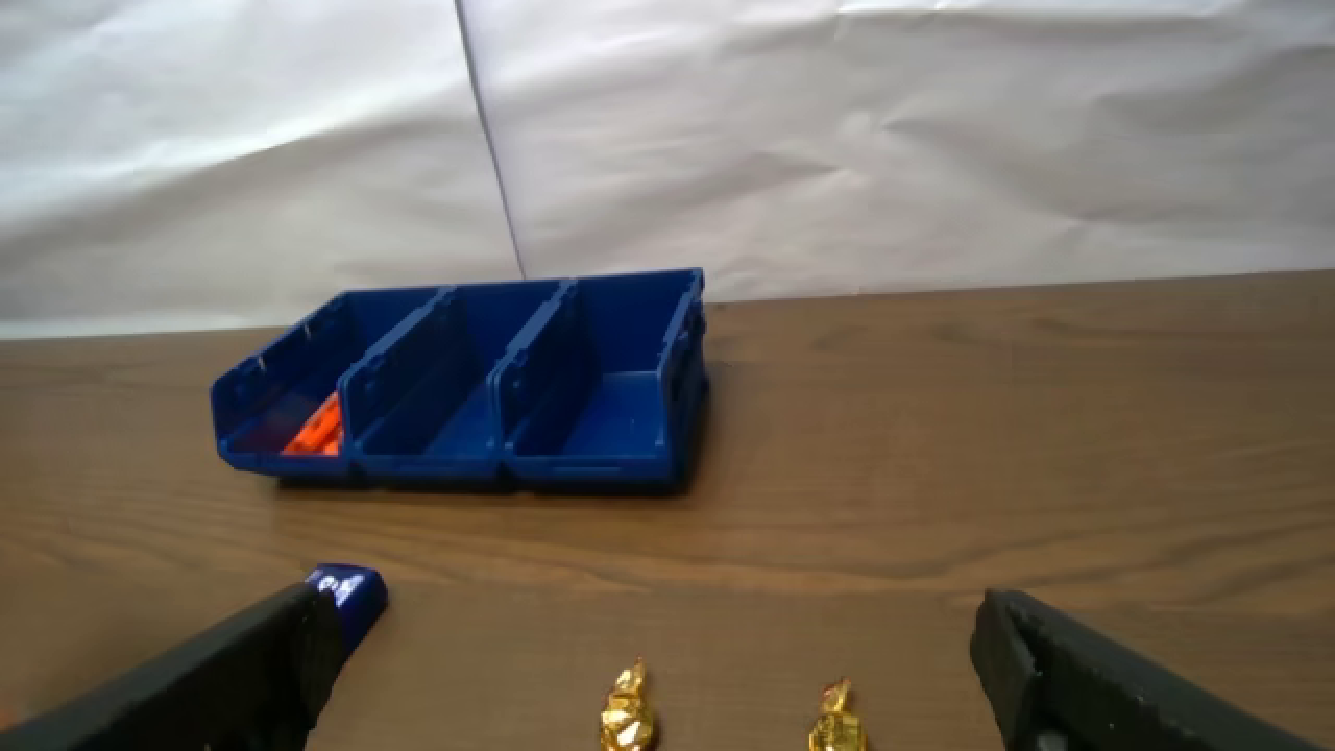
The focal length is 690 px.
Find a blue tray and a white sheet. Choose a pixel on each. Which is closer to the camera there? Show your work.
Blue tray: pixel (530, 382), depth ≈ 41.5 cm
White sheet: pixel (247, 170), depth ≈ 65.1 cm
Comparison: 41.5 < 65.1
Closer to the camera: blue tray
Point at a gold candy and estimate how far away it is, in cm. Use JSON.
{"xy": [628, 716], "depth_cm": 26.7}
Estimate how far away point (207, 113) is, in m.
0.63
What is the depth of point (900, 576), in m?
0.32
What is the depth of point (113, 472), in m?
0.52
